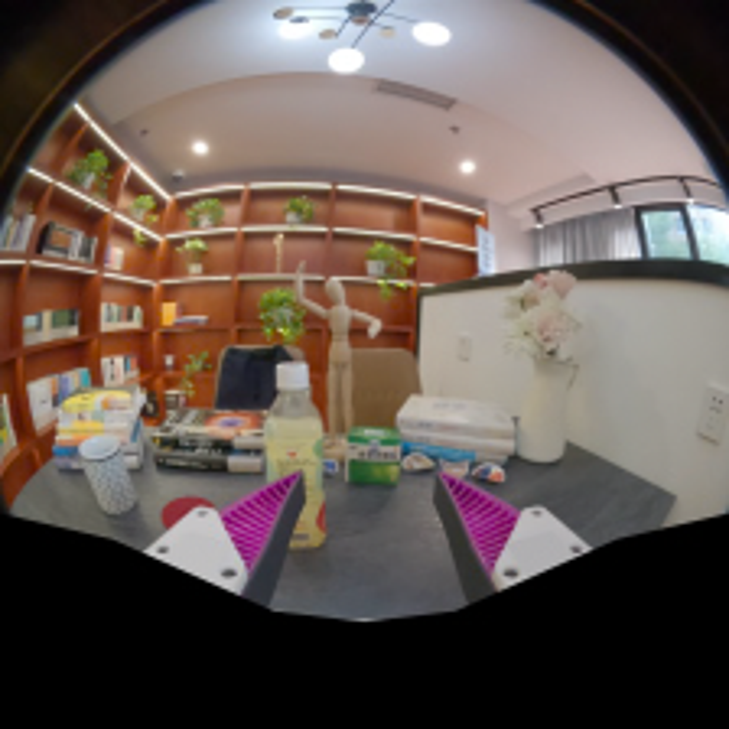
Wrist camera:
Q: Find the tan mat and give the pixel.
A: Not in this picture
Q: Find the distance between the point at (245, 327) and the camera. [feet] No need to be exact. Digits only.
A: 8
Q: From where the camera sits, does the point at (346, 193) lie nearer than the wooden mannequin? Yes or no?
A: No
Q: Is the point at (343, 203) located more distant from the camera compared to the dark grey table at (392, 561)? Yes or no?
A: Yes
